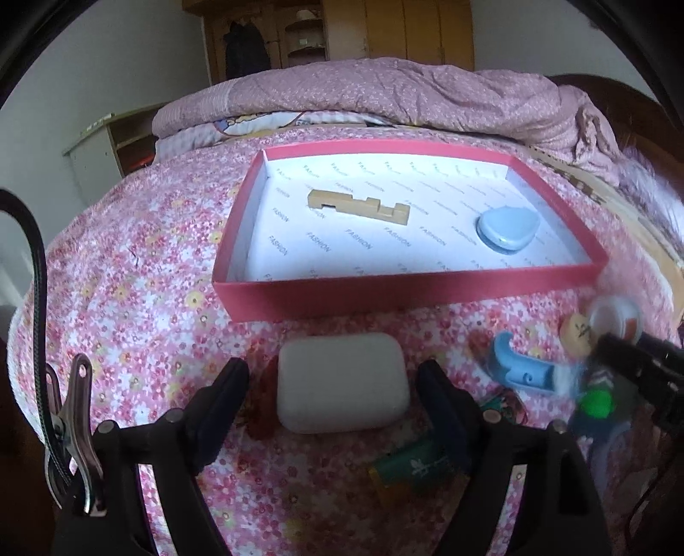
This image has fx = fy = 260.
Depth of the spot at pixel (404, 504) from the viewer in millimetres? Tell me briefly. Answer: Around 79 mm.
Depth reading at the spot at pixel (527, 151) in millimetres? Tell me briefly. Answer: Approximately 528 mm.
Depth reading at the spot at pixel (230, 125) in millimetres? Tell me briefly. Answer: 607 mm, roughly.
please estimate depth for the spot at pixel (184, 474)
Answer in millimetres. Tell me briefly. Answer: Depth: 45 mm.
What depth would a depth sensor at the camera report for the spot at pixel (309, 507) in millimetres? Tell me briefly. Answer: Approximately 81 mm.
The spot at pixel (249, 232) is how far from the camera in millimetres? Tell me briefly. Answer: About 176 mm.
